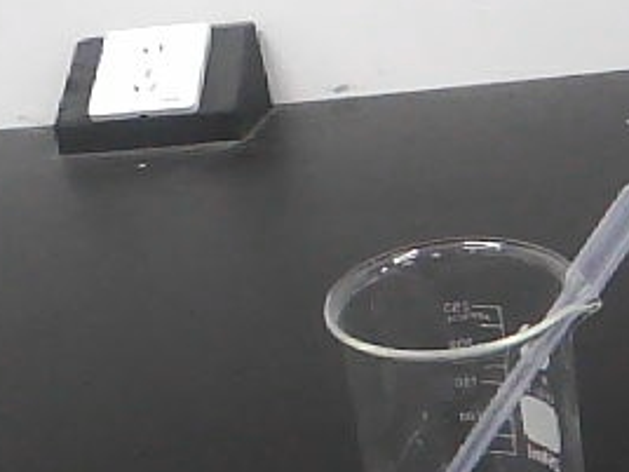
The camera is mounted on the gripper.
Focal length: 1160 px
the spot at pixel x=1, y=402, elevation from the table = 0 mm.
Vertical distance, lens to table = 223 mm.
